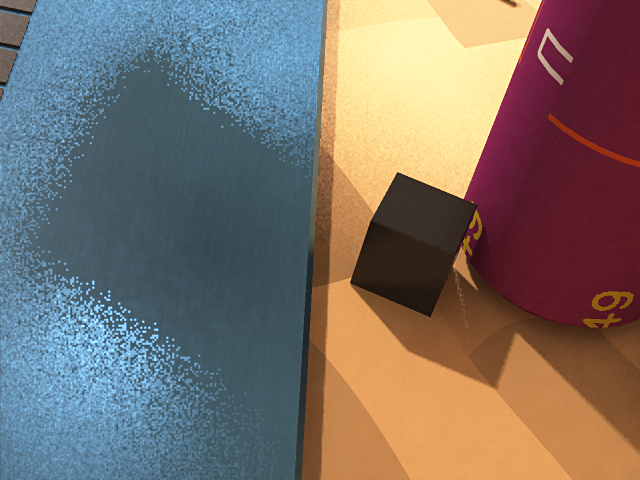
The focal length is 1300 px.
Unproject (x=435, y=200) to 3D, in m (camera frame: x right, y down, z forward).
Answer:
(0.032, -0.011, 0.362)

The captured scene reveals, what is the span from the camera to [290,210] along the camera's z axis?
36.4cm

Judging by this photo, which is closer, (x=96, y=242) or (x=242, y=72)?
(x=96, y=242)

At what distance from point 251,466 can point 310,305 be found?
5.8cm

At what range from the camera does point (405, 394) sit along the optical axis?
0.34 meters

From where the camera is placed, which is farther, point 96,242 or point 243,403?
point 96,242

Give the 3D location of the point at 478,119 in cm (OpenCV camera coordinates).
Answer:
(5.4, -4.1, 43.9)

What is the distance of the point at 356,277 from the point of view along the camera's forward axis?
0.36 m

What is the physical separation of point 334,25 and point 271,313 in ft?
0.53

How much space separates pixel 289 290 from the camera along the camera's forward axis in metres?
0.34

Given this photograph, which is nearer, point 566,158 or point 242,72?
point 566,158

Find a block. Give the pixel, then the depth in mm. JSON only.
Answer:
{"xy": [412, 243], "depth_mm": 349}

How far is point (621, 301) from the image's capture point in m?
0.36

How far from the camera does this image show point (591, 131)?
0.33m

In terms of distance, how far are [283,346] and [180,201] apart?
0.06 meters

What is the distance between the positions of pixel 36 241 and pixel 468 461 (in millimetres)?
123

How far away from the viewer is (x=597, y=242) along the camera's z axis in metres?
0.34

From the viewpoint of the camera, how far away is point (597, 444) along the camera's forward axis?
0.34 m
